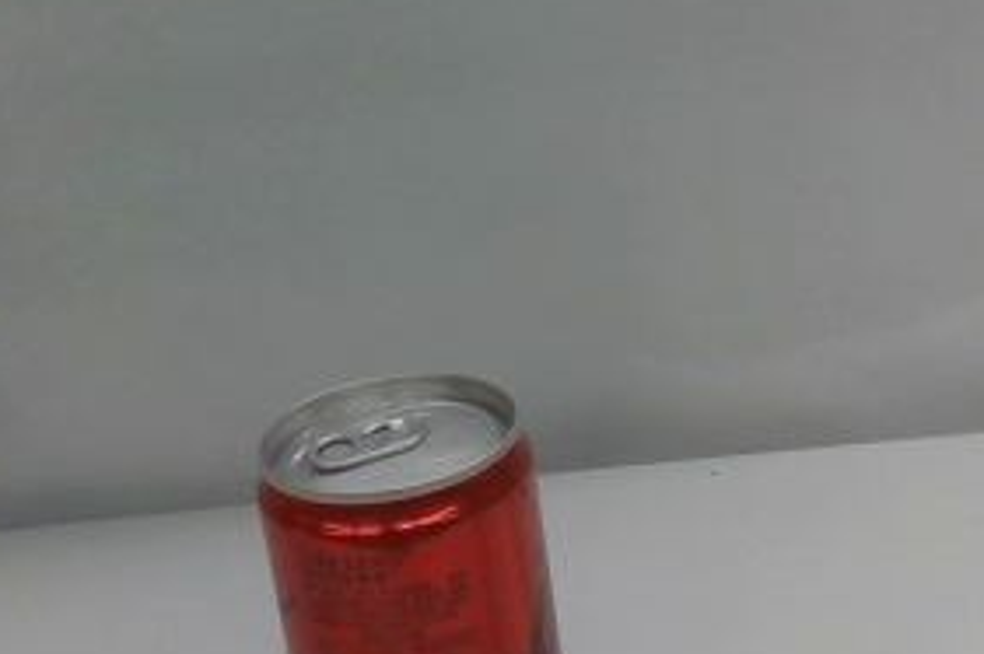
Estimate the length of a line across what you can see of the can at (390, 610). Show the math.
Physical size ≈ 5.1 cm
Edges: (284, 626), (547, 587)
Size in the image = √((547 - 284)² + (626 - 587)²) = 266 px
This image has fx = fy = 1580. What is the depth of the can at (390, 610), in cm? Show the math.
Depth = focal length · physical size / size in the image = 1580 · 5.1 / 266 = 30.3 cm
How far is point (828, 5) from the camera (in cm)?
56.4
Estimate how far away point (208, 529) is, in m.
0.615
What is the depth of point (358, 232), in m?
0.601
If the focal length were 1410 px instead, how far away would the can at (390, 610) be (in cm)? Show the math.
Depth = focal length · physical size / size in the image = 1410 · 5.1 / 266 = 27.0 cm
